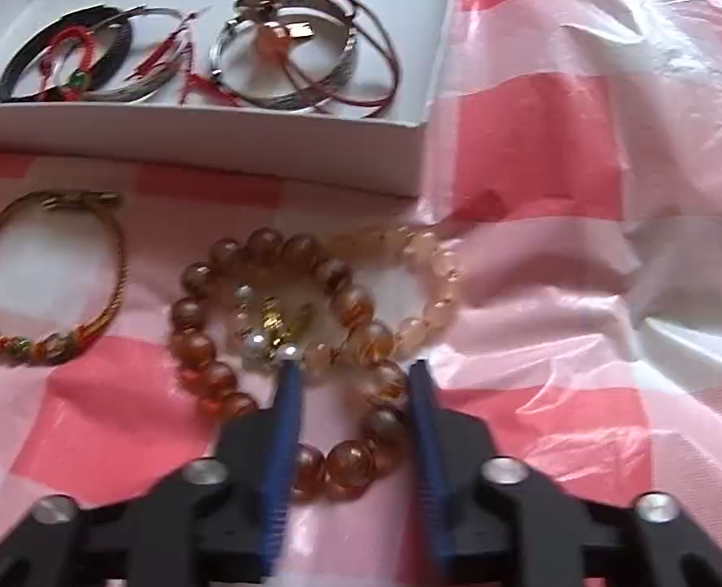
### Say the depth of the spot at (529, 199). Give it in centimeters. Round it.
It's roughly 15 centimeters from the lens.

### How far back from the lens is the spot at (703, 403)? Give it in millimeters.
Roughly 107 millimeters.

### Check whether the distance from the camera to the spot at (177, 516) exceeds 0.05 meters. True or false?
True.

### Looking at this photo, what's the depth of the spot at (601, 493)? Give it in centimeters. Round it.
That's 10 centimeters.

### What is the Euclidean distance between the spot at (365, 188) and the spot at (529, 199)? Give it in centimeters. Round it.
Looks like 5 centimeters.

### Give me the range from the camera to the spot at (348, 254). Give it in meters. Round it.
Maybe 0.15 meters.

